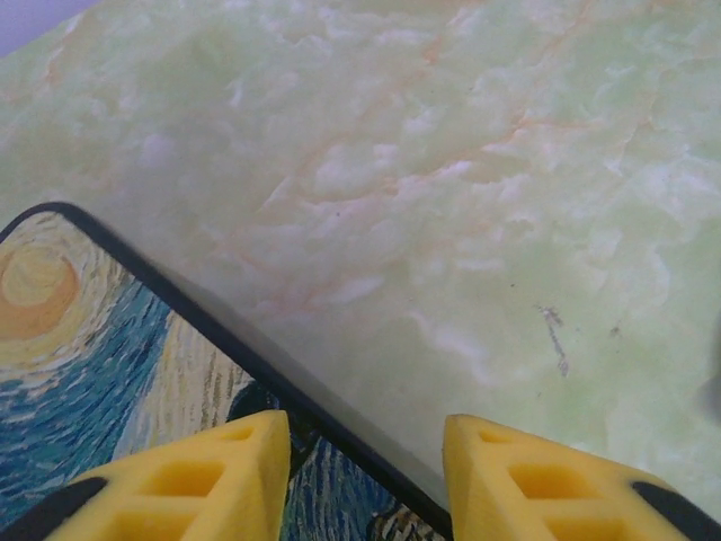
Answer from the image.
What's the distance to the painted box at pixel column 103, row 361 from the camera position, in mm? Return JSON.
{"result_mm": 193}
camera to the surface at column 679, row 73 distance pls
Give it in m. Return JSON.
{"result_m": 0.201}
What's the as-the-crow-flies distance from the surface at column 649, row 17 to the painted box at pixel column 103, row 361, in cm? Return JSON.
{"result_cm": 30.1}
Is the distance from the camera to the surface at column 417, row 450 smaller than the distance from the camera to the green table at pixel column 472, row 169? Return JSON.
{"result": true}
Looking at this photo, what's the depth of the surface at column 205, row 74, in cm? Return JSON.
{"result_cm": 23.5}
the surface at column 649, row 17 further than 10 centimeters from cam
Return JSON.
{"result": true}
